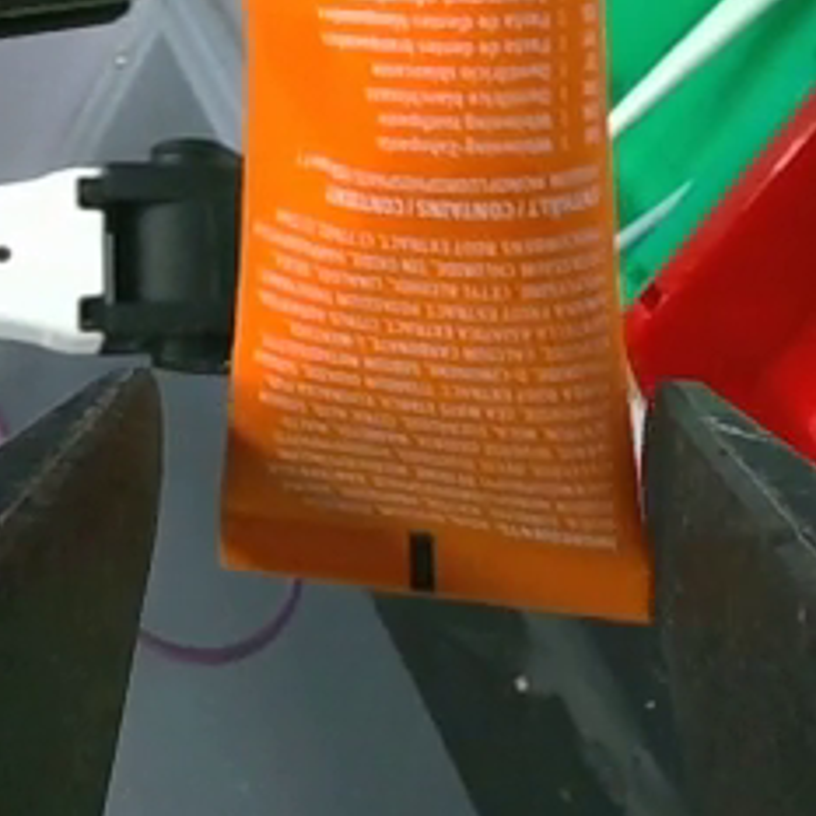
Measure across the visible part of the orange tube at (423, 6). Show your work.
True size ≈ 3.3 cm
Endpoints: (245, 7), (598, 6)
Apparent size = sqrt((598 - 245)^2 + (7 - 6)^2) = 353 px
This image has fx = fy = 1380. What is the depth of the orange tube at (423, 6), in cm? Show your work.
Depth = focal length * true size / apparent size = 1380 * 3.3 / 353 = 12.9 cm
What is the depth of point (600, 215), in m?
0.125
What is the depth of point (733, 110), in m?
0.489
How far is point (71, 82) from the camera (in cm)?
85.5
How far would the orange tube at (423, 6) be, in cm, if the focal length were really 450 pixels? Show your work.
Depth = focal length * true size / apparent size = 450 * 3.3 / 353 = 4.2 cm
